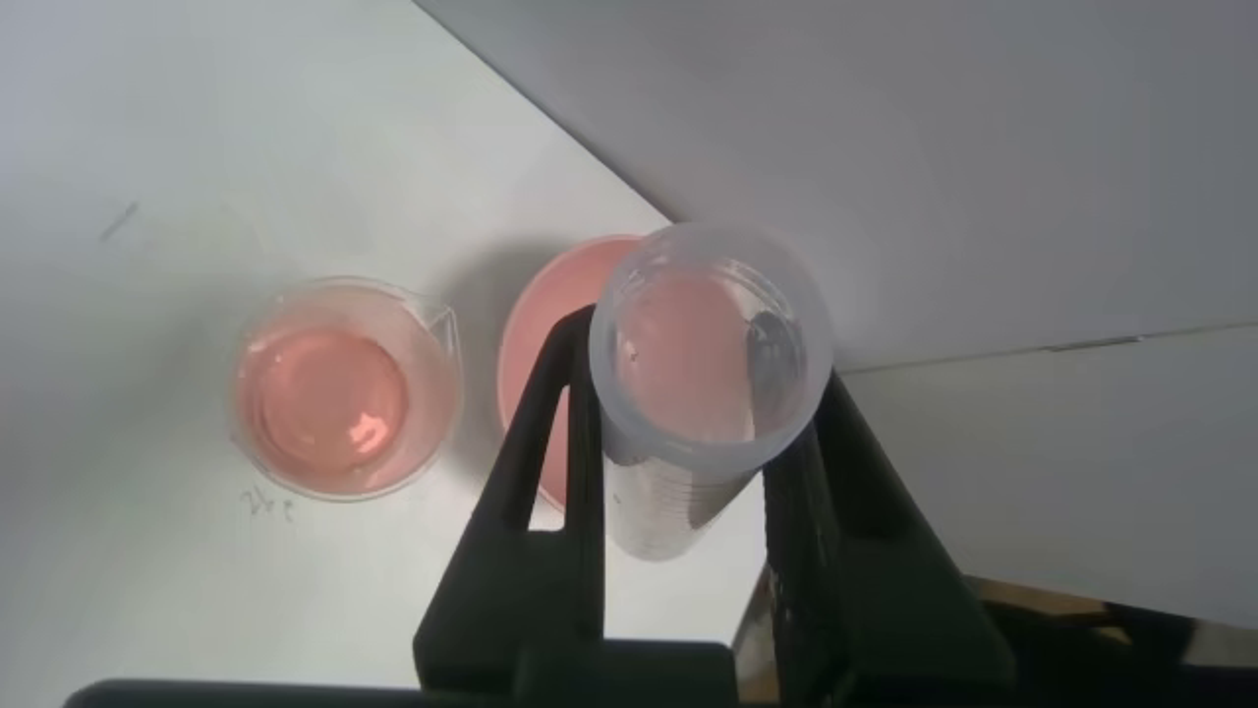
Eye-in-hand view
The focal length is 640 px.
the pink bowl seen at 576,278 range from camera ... 13 inches
